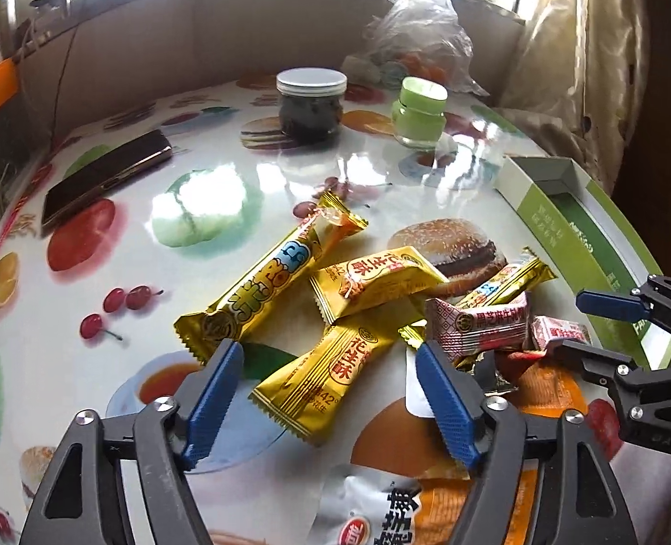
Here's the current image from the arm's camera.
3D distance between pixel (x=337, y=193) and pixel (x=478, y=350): 0.155 m
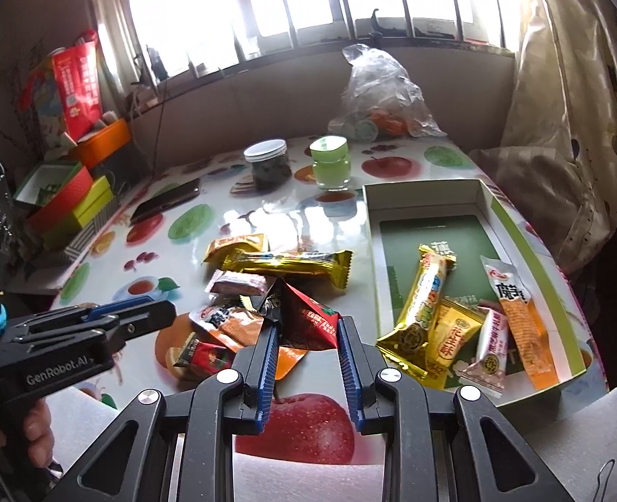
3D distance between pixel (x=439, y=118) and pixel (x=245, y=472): 0.734 m
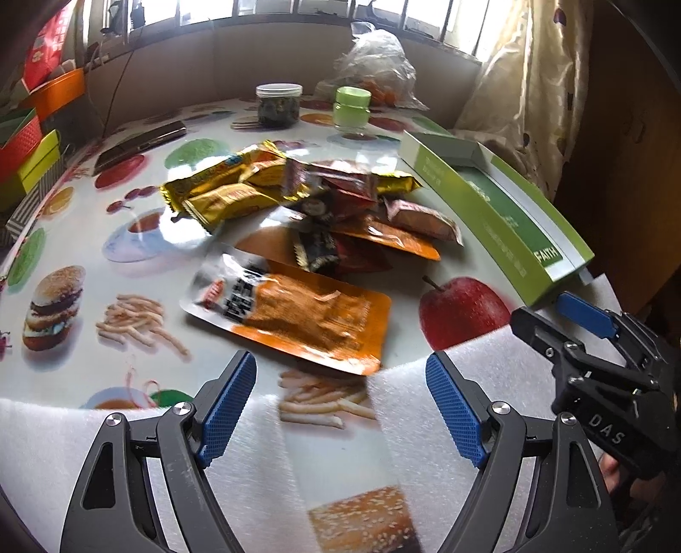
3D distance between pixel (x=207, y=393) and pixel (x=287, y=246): 0.121 m
